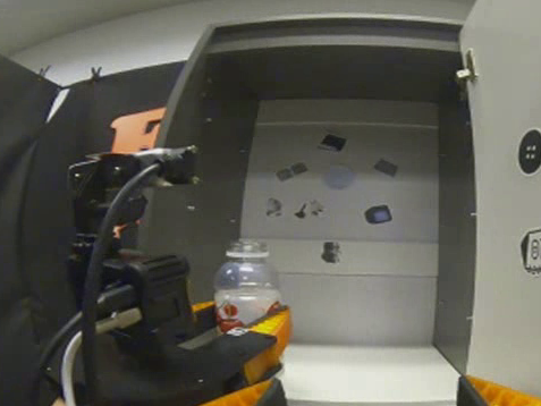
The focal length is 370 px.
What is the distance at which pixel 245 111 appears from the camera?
2.295 ft

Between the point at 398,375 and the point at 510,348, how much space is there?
10.09 inches

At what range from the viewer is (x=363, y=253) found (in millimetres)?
654

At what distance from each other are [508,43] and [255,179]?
21.81 inches

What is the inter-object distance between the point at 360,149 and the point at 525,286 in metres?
0.539

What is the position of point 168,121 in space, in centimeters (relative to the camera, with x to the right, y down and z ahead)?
(-13.1, -11.4, 43.1)

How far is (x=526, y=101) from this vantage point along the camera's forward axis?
224 mm

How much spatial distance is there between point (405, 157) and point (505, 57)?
0.431 m

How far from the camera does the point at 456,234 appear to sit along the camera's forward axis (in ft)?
1.577

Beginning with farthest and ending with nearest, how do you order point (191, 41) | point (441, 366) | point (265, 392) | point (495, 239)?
point (191, 41), point (441, 366), point (495, 239), point (265, 392)

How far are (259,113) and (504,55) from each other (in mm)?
567

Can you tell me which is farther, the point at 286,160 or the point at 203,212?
the point at 286,160

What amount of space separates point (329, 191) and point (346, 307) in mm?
258

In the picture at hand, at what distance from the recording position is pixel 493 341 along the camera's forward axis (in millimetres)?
247

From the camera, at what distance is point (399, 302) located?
2.018 feet

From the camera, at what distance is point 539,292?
18.6cm

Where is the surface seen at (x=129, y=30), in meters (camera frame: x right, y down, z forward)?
(-1.059, -1.352, 2.123)

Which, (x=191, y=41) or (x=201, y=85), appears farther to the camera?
(x=191, y=41)

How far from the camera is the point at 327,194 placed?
70.0 cm

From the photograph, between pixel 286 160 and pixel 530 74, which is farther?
pixel 286 160

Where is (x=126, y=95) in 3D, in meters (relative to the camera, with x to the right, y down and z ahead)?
(-0.505, -0.411, 1.115)

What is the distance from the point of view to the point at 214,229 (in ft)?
1.957

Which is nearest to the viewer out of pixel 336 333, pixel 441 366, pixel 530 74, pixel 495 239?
pixel 530 74
